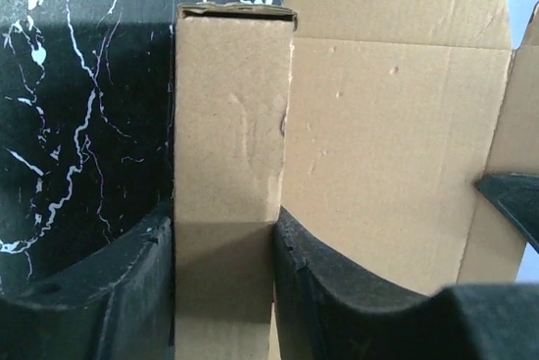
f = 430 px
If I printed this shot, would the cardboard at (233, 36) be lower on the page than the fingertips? No
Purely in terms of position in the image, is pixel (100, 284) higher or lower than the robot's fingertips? Lower
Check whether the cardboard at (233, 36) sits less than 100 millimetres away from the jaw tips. Yes
